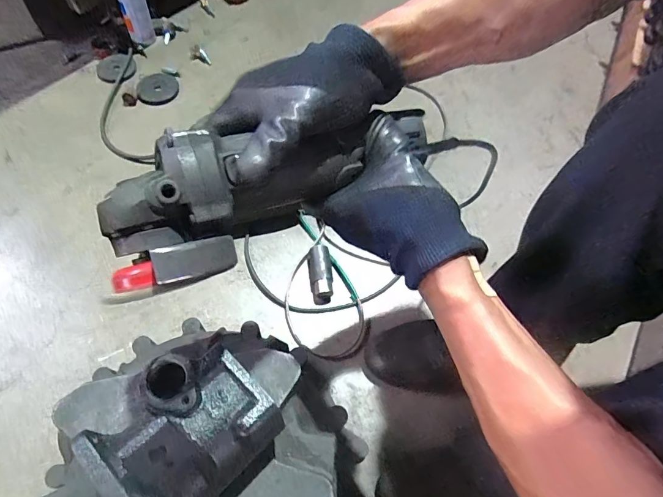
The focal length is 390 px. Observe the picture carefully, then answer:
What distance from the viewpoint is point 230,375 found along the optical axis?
1.017ft

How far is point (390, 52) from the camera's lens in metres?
0.303

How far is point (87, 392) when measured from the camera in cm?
37.7

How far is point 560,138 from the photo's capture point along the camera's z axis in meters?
0.898

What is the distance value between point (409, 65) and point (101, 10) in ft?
3.188

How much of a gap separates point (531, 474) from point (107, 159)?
873 millimetres

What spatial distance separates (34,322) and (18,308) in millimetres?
38

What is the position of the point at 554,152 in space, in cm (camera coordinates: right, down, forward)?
(44.1, -18.7, 86.5)

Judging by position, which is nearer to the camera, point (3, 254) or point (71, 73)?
point (3, 254)

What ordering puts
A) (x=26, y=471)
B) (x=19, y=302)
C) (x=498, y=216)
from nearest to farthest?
1. (x=26, y=471)
2. (x=19, y=302)
3. (x=498, y=216)

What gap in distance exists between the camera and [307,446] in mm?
394

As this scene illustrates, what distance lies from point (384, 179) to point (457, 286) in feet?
0.297

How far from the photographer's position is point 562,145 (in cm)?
87.6

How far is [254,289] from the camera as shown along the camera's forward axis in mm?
653

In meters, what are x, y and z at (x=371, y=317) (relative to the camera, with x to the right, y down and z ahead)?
(0.062, 0.117, 0.652)

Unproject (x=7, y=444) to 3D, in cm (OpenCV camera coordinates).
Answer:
(-47.4, 28.7, 50.7)

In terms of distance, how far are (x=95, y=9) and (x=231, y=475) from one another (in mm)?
1085

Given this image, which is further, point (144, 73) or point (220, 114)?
point (144, 73)

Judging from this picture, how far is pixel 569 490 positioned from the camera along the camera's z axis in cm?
21.9

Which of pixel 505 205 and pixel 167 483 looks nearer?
pixel 167 483

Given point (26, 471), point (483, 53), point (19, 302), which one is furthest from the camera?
point (19, 302)

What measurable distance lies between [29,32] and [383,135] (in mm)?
1347

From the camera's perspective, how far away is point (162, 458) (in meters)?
0.265
